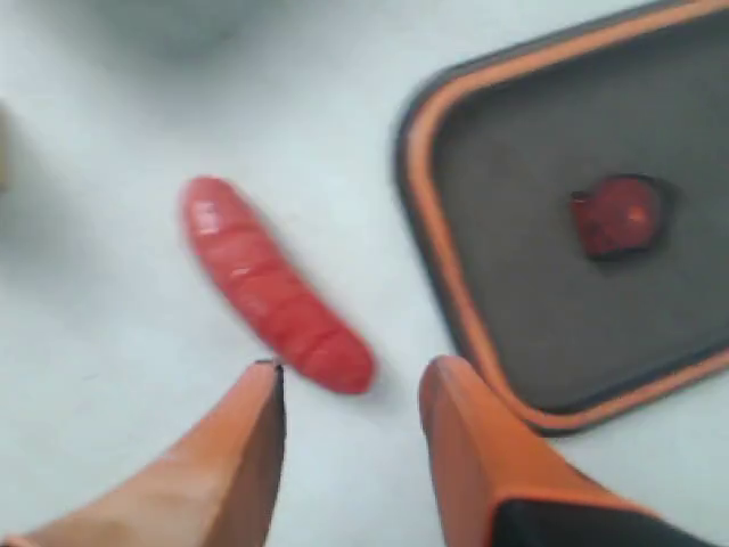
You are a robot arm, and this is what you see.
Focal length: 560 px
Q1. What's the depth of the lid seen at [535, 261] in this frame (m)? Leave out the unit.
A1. 0.24

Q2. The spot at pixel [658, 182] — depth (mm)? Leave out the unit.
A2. 247

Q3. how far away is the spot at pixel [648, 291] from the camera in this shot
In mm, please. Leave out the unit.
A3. 248

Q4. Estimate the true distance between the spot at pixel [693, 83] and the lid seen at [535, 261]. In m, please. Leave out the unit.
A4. 0.11

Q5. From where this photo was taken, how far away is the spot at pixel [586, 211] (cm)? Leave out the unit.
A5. 23

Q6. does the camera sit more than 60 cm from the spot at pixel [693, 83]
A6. no

